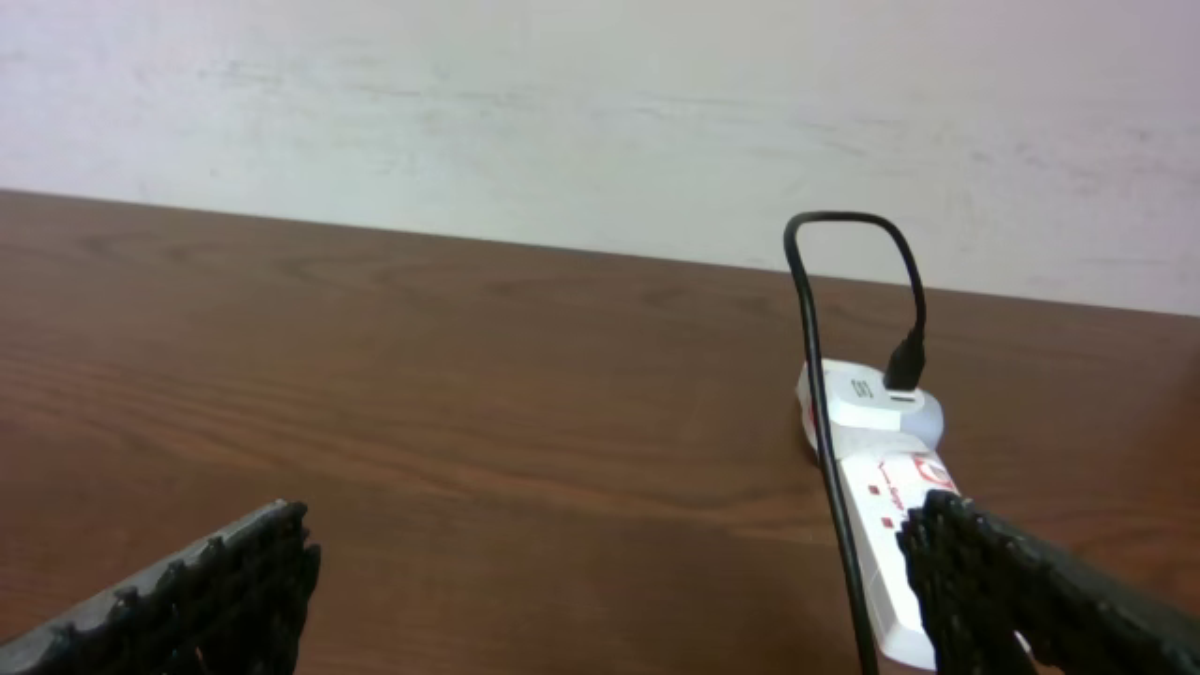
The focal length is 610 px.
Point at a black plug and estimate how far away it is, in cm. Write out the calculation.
Position in the image: (906, 364)
Edge pixels: (897, 390), (916, 333)
Size in the image = √((916 - 897)² + (390 - 333)²) = 60 px
Actual size ≈ 3.3 cm
Distance = focal length × actual size / size in the image = 610 × 3.3 / 60 = 33.5 cm
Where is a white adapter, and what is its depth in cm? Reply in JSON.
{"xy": [885, 422], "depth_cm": 31.8}
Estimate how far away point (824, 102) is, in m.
0.527
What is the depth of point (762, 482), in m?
0.339
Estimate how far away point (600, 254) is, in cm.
61.3
